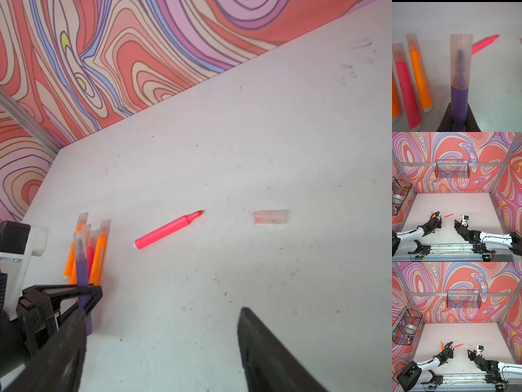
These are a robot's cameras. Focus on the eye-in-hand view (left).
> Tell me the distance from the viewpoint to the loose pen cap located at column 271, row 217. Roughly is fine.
Around 0.29 meters.
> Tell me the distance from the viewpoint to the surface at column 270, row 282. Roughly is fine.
Around 0.26 meters.
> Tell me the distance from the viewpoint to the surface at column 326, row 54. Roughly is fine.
Around 0.43 meters.
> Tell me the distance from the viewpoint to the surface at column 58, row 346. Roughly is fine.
Around 0.07 meters.
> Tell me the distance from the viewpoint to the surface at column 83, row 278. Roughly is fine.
Around 0.28 meters.
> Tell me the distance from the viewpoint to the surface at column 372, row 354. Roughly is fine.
Around 0.21 meters.
